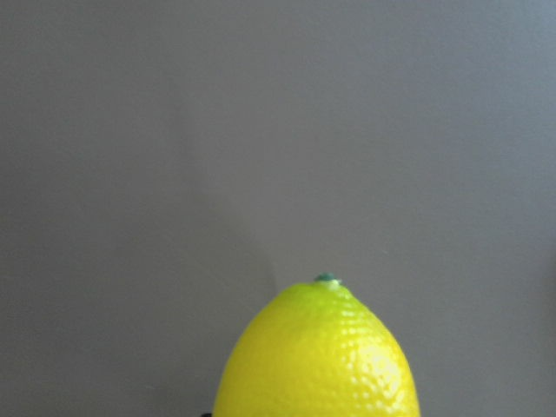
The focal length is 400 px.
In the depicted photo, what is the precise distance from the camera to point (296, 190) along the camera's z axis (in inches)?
7.04

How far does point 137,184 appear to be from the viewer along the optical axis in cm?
16.3

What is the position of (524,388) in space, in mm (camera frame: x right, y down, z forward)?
(128, 93, 209)

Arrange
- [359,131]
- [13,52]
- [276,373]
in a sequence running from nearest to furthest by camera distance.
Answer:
[276,373], [13,52], [359,131]

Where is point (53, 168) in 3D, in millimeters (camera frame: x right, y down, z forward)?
(-87, -16, 155)

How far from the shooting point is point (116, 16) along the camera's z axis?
15.9 centimetres

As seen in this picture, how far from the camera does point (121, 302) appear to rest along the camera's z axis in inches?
6.42

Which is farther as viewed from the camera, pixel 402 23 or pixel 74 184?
pixel 402 23

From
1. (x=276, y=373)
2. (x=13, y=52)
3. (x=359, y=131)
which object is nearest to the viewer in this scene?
(x=276, y=373)

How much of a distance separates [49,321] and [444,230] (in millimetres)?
178

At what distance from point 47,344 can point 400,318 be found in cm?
15.2

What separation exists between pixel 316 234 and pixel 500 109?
0.117 m

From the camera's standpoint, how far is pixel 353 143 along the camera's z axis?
0.609 feet

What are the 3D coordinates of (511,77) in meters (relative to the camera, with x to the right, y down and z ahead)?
(0.119, -0.068, 0.206)

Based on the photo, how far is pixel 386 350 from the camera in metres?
0.110

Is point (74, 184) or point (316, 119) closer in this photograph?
point (74, 184)

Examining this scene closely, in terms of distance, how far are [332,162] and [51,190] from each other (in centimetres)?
11.6

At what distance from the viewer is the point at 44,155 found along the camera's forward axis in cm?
15.4

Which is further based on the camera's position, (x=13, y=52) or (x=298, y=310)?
(x=13, y=52)

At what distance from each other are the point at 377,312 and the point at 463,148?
92 millimetres

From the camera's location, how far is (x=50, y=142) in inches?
6.09

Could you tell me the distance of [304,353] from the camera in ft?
0.340

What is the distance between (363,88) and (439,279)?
99 mm
